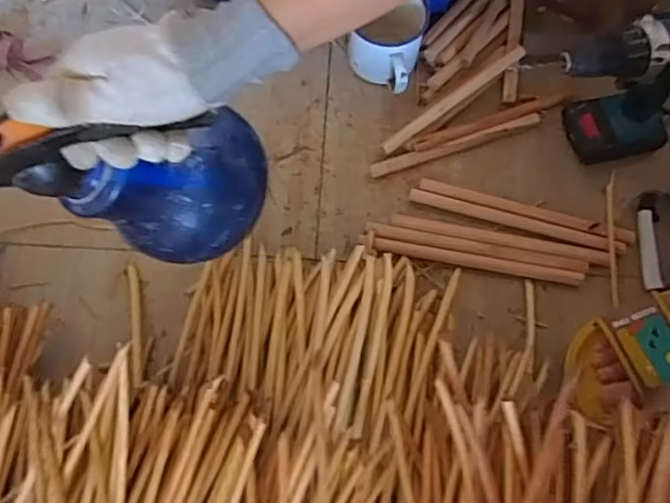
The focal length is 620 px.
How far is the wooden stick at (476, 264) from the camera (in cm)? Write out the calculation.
Opposite edges: (368, 242), (583, 282)
True size ≈ 24.4 cm
Size in pixels = √((583 − 368)² + (282 − 242)²) = 219 px
Depth = focal length × true size / size in pixels = 620 × 24.4 / 219 = 69.1 cm
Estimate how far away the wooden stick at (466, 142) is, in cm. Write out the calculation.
Opposite edges: (369, 173), (541, 116)
True size ≈ 22.0 cm
Size in pixels = √((541 − 369)² + (173 − 116)²) = 181 px
Depth = focal length × true size / size in pixels = 620 × 22.0 / 181 = 75.4 cm
